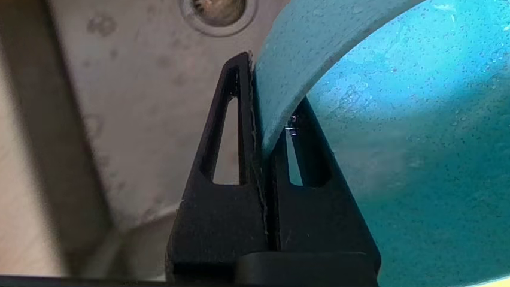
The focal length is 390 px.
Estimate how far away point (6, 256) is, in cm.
29.6
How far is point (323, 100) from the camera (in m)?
0.154
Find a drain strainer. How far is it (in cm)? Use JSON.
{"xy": [218, 3], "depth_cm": 61.4}
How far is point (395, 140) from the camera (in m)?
0.157
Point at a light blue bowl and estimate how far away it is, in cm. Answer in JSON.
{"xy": [455, 99], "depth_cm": 15.0}
